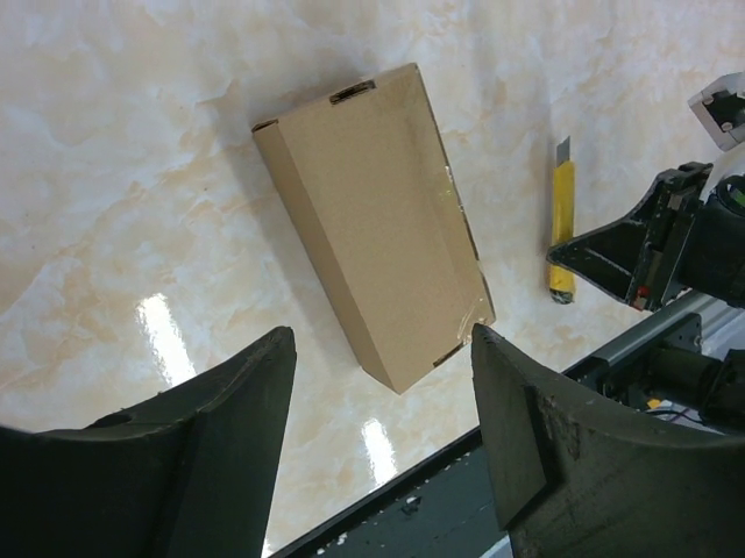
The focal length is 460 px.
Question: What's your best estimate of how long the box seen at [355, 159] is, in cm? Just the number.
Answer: 17.9

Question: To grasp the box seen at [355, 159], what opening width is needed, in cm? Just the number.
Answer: 10.0

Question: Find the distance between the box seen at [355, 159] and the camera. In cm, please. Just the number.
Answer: 24.8

